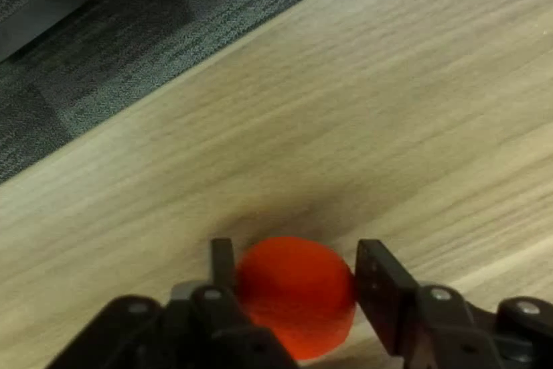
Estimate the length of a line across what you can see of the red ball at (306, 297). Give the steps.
Real size ≈ 4.4 cm
Edge pixels: (251, 246), (347, 335)
Size in pixels = sqrt((347 - 251)^2 + (335 - 246)^2) = 131 px
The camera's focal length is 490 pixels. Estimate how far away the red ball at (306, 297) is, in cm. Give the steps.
Depth = focal length * real size / size in pixels = 490 * 4.4 / 131 = 16.5 cm
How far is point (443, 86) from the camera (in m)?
0.175
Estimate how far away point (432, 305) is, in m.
0.119
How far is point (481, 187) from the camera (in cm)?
18.6
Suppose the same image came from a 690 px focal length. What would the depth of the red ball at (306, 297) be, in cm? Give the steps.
Depth = focal length * real size / size in pixels = 690 * 4.4 / 131 = 23.2 cm
